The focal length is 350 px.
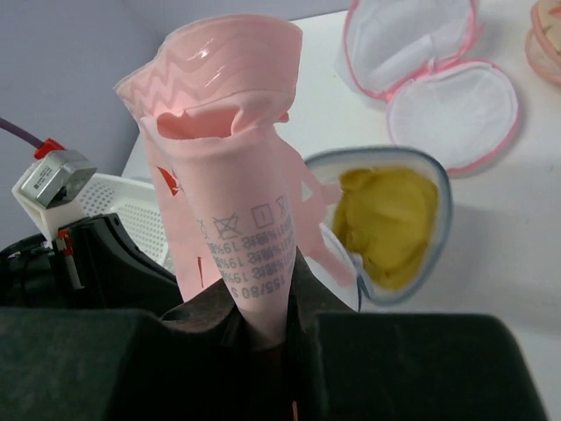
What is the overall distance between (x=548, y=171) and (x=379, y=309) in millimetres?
249

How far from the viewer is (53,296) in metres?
0.272

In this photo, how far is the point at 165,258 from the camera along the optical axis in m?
0.635

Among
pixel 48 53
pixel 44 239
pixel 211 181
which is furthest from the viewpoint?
pixel 48 53

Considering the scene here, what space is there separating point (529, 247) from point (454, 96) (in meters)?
0.212

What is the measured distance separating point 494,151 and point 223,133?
42.1 centimetres

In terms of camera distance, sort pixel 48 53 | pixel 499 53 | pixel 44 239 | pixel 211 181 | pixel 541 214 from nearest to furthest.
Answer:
1. pixel 211 181
2. pixel 44 239
3. pixel 541 214
4. pixel 499 53
5. pixel 48 53

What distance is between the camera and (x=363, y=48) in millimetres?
478

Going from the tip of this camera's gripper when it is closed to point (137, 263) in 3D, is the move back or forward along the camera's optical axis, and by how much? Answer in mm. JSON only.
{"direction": "forward", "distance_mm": 149}

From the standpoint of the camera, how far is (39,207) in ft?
0.850

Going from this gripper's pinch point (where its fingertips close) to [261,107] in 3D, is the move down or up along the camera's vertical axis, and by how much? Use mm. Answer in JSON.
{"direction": "up", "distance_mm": 41}

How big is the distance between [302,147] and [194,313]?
0.512 metres

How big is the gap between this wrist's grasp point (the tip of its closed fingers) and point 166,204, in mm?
72

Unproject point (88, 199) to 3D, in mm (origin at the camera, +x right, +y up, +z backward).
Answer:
(-422, 20, -726)

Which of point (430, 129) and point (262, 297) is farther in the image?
point (430, 129)

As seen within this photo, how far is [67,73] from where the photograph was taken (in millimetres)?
725

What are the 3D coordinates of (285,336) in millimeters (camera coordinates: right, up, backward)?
(-1, -34, -91)

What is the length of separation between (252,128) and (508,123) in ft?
1.434

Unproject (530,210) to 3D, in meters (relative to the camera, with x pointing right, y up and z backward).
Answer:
(0.272, -0.002, -0.380)

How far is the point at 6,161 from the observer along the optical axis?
2.156 ft

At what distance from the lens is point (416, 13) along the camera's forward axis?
1.463 ft

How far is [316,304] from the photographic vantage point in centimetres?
8.2

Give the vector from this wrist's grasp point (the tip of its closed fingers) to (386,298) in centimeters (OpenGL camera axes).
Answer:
(12.4, -9.0, -26.4)

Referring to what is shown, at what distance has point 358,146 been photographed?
1.694ft

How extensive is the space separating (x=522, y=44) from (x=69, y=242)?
0.562 metres

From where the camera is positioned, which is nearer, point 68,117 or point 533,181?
point 533,181

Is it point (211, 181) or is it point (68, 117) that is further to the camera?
point (68, 117)
